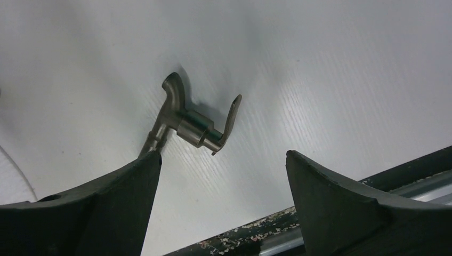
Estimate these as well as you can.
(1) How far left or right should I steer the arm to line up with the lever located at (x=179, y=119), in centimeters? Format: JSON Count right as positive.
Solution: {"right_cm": -4.0}
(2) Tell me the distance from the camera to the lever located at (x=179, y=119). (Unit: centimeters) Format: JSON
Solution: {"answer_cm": 21.3}
